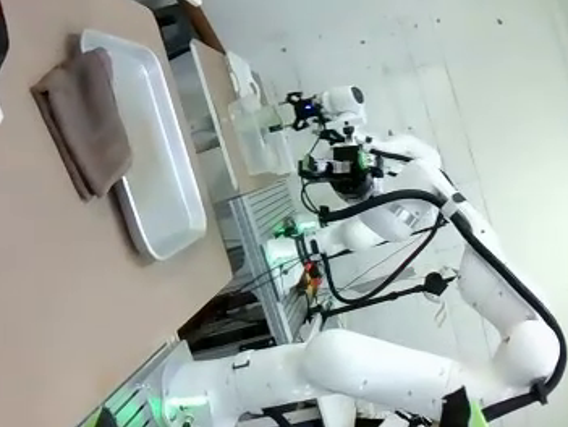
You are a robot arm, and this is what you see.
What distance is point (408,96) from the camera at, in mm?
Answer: Approx. 3711 mm
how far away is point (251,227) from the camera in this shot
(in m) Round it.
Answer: Approx. 2.17 m
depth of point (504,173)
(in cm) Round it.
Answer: Approx. 367 cm
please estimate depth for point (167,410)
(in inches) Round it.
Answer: Approx. 40 in
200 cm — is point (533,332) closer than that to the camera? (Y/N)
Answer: Y
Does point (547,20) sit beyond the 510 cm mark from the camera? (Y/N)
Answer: N
